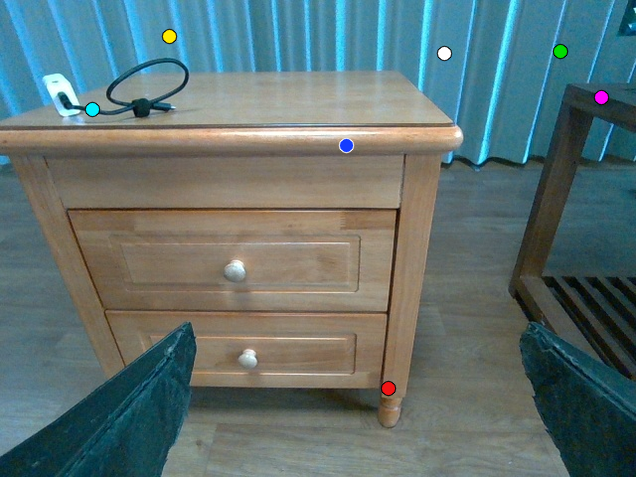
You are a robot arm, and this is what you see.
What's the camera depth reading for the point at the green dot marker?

About 53.8 inches

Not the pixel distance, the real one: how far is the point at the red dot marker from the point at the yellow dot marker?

About 57.1 inches

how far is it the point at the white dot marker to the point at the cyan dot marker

About 53.4 inches

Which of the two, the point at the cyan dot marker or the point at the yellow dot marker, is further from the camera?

The point at the yellow dot marker

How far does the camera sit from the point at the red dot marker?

About 23.2 inches

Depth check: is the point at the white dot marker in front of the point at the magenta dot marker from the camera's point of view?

No

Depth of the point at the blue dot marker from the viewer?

About 15.2 inches

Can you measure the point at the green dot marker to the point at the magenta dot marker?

About 37.6 inches

